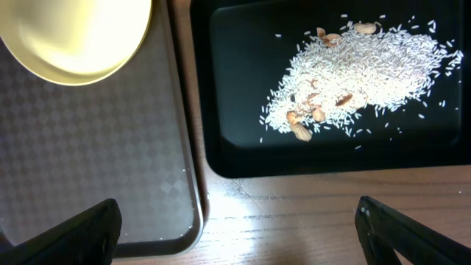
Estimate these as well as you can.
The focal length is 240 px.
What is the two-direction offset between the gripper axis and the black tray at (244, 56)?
Right by 1.1 centimetres and up by 3.8 centimetres
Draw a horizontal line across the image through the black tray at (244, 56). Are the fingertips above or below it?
Below
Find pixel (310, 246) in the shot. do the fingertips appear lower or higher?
Higher
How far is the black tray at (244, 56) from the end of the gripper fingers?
Approx. 20.0 centimetres
